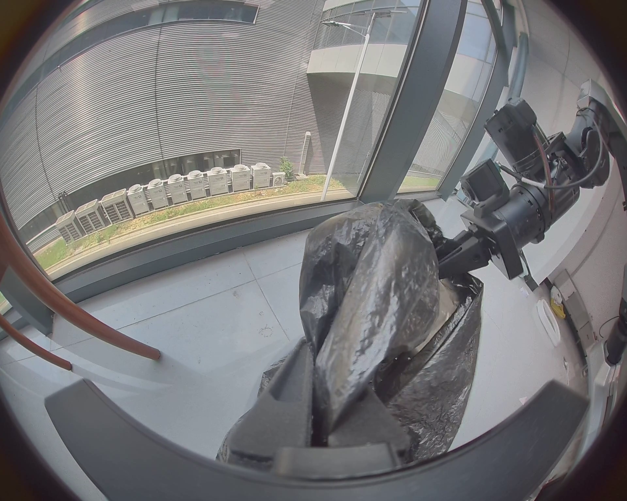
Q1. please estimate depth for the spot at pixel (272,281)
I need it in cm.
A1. 48.5cm

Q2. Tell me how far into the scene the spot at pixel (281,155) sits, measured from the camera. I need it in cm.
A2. 49.9cm

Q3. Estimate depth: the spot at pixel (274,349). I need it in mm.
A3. 355mm

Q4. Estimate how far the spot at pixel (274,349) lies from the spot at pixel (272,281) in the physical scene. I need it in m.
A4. 0.193m

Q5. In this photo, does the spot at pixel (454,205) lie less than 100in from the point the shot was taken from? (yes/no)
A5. yes

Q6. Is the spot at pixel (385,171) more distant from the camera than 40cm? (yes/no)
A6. yes

